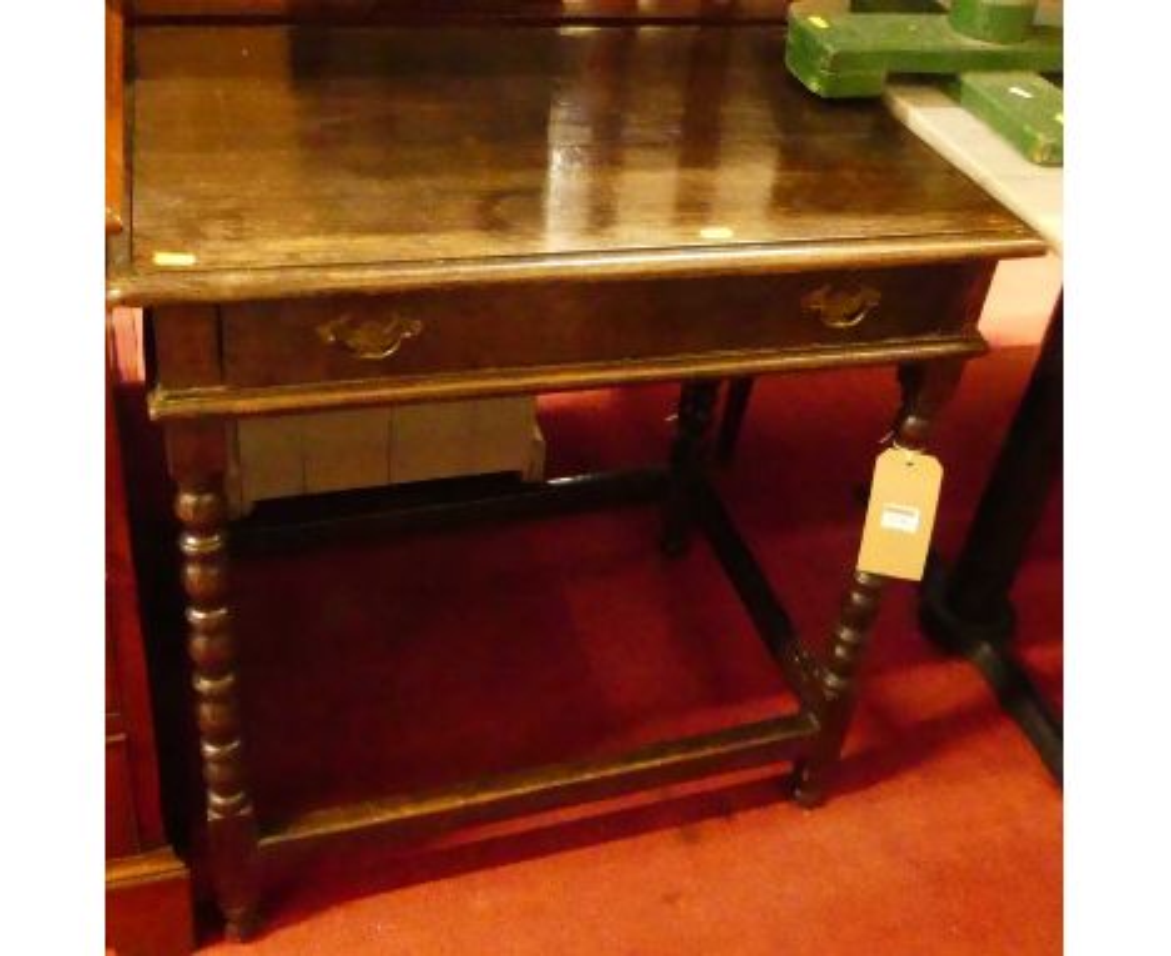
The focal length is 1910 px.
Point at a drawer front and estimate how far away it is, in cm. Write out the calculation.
Position in the image: (589, 326)
Edge pixels: (228, 349), (979, 281)
Size in pixels = √((979 - 228)² + (349 - 281)²) = 754 px
Actual size ≈ 63.5 cm
Distance from the camera = focal length · actual size / size in pixels = 1910 · 63.5 / 754 = 160.9 cm
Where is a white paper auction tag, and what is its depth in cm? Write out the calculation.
Position in the image: (902, 514)
Edge pixels: (889, 576), (912, 451)
Size in pixels = √((912 - 889)² + (576 - 451)²) = 127 px
Actual size ≈ 12.0 cm
Distance from the camera = focal length · actual size / size in pixels = 1910 · 12.0 / 127 = 180.5 cm
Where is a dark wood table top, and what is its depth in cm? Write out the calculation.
Position in the image: (509, 161)
Edge pixels: (133, 153), (1042, 244)
Size in pixels = √((1042 - 133)² + (244 - 153)²) = 914 px
Actual size ≈ 80.1 cm
Distance from the camera = focal length · actual size / size in pixels = 1910 · 80.1 / 914 = 167.4 cm
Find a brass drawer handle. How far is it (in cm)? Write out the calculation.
Position in the image: (369, 336)
Edge pixels: (319, 336), (421, 331)
Size in pixels = √((421 - 319)² + (336 - 331)²) = 102 px
Actual size ≈ 8.4 cm
Distance from the camera = focal length · actual size / size in pixels = 1910 · 8.4 / 102 = 157.3 cm
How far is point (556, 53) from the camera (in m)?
1.906
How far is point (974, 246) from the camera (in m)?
1.646
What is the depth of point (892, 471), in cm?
178.6
